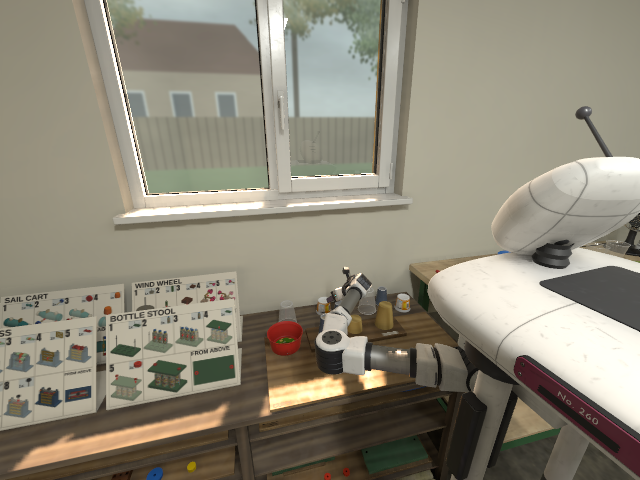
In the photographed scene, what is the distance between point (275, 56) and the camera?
1161 millimetres

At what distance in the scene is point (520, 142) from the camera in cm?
148.7

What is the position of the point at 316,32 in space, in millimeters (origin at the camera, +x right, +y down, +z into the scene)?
(-32, -1916, 2631)

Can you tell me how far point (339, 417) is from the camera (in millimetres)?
1103

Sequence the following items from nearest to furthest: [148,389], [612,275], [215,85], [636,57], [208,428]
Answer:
1. [612,275]
2. [208,428]
3. [148,389]
4. [636,57]
5. [215,85]

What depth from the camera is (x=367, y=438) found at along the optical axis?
3.996 ft

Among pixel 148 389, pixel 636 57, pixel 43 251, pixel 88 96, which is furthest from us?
pixel 636 57

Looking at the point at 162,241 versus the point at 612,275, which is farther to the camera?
the point at 162,241

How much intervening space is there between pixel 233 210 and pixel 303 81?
208.7 centimetres

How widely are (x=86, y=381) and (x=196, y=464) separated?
538 millimetres

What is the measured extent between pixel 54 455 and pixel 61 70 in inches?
47.42

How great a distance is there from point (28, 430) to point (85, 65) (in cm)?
119.0

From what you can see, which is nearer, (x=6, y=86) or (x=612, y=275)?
(x=612, y=275)

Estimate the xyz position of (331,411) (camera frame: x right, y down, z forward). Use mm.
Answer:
(45, 671, 1115)

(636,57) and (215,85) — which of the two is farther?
(215,85)

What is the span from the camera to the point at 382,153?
140.0 cm

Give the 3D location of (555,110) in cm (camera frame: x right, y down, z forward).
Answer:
(121.7, -66.9, 147.2)

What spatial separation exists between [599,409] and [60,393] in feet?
4.275

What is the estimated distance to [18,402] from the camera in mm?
882

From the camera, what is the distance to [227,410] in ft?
3.018

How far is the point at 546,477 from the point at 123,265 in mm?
1575

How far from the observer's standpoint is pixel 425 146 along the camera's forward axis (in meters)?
1.373

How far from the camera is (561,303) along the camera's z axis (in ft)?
1.264
